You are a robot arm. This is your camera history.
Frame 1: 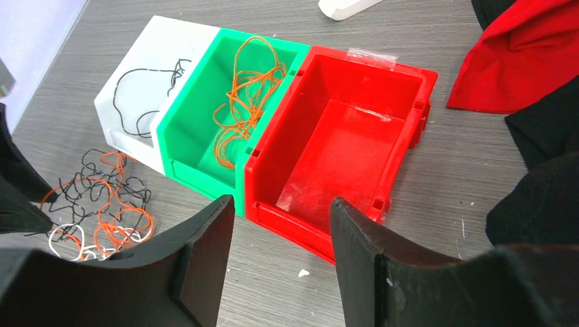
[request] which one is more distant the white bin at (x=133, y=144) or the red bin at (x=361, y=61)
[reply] The white bin.
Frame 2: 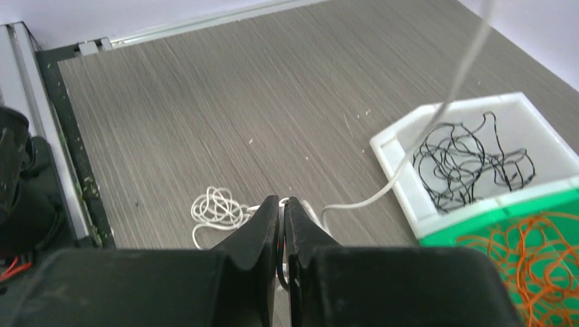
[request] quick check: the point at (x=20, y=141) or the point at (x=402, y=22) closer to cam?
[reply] The point at (x=20, y=141).
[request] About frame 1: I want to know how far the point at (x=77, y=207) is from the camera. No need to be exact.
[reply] 16in.
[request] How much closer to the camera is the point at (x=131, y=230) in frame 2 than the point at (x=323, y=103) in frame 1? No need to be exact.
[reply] 2in.
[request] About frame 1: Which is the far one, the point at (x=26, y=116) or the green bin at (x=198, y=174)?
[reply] The point at (x=26, y=116).
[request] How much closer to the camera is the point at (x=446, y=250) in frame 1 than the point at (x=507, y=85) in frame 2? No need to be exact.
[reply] 8in.
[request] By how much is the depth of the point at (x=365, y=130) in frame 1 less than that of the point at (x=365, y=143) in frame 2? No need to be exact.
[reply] 2in.
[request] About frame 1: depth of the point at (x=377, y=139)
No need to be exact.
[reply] 12in.
